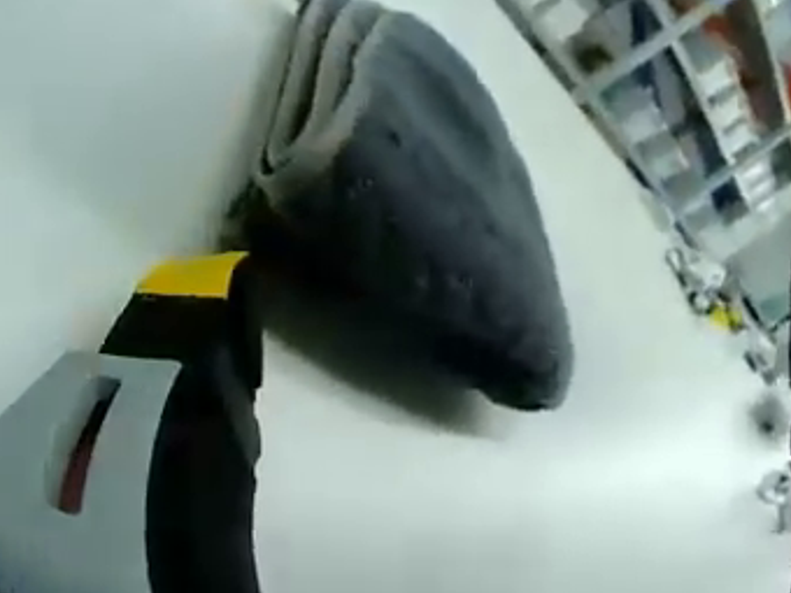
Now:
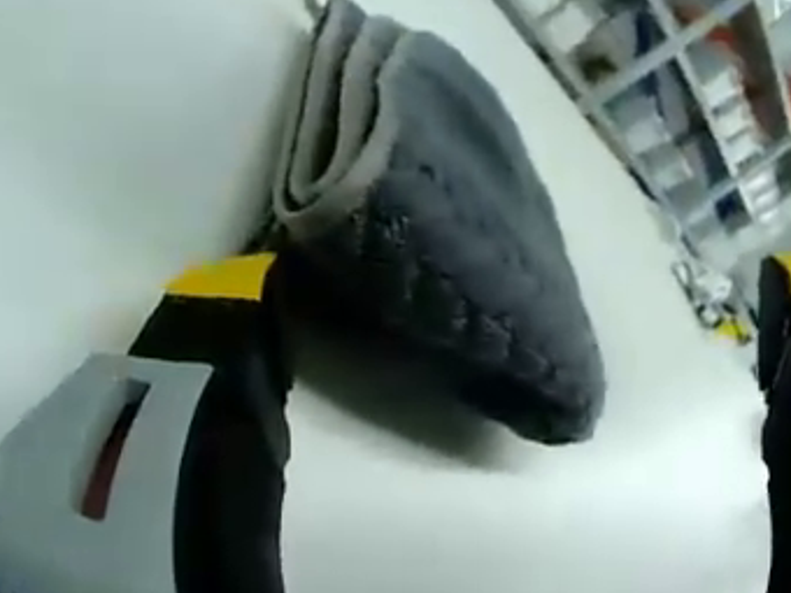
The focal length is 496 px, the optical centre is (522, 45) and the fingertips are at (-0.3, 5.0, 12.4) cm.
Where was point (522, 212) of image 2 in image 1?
[494, 185]
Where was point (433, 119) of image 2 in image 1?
[408, 94]
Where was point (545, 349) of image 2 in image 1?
[510, 312]
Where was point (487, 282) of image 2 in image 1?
[451, 244]
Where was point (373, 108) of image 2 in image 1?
[346, 81]
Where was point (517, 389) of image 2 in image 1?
[484, 351]
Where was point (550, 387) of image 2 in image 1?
[516, 350]
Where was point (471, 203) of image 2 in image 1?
[439, 171]
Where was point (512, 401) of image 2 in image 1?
[483, 364]
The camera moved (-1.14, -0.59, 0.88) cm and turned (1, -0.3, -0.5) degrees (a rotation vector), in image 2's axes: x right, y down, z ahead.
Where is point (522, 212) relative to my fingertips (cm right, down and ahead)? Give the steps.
In image 1: (494, 185)
Lens distortion: small
With the camera's turn undone = (494, 185) rotated by (-1, 0.3, 0.5) degrees = (495, 194)
Parallax in x = 495 - 522 = -27 px
Pixels from centre = 495 - 522 = -27 px
Depth = (focal length * move right - pixels from centre * move ahead) / parallax = (496 * (-1.14) - (-27) * 0.88) / (-27) = (-565.44 - (-23.76)) / (-27) = -541.68 / (-27) = 20.1 cm
Right of the camera: about 0.0 cm
Down from the camera: about 7.0 cm
Offset = (right, down, depth) - fingertips = (0.0, 7.0, 20.1) - (-0.3, 5.0, 12.4) = (0.3, 2.0, 7.7) cm
Is that point where the fingertips would close? no
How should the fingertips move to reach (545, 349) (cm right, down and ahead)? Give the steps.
In image 1: (510, 312)
Lens distortion: too large to triangulate
Estimated depth: about 13.8 cm
Right of the camera: about 0.7 cm
Down from the camera: about 9.8 cm
Offset = (right, down, depth) - fingertips = (0.7, 9.8, 13.8) - (-0.3, 5.0, 12.4) = (1.0, 4.8, 1.4) cm
Is that point where the fingertips would close? no
